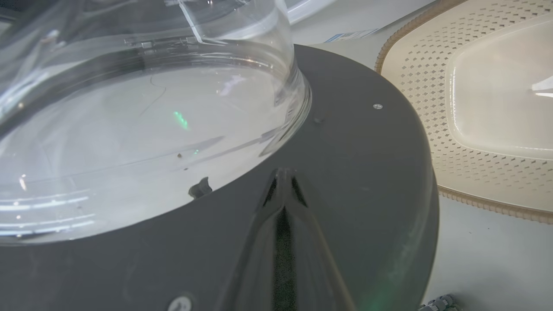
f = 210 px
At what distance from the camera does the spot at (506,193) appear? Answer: The depth is 26 cm.
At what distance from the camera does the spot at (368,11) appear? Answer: The depth is 29 cm.
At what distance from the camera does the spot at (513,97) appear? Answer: The depth is 25 cm.
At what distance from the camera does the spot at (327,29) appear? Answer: The depth is 37 cm.
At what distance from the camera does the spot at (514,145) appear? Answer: The depth is 26 cm.
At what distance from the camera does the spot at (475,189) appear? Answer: The depth is 29 cm.
